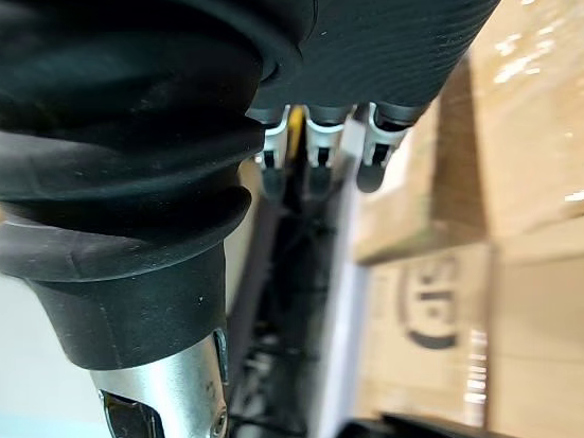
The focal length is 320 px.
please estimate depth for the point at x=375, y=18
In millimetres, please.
63 millimetres
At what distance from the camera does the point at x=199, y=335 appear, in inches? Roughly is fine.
3 inches
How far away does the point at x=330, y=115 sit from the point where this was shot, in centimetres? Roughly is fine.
13 centimetres
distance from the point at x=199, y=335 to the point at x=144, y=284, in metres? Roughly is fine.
0.02 metres
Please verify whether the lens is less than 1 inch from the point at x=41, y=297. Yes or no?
no
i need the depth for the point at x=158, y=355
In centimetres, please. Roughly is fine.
7 centimetres
